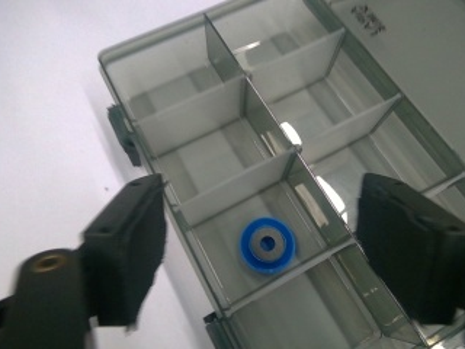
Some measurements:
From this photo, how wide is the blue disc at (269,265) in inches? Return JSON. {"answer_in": 1.1}
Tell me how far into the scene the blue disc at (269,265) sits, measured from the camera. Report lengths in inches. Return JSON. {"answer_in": 6.5}
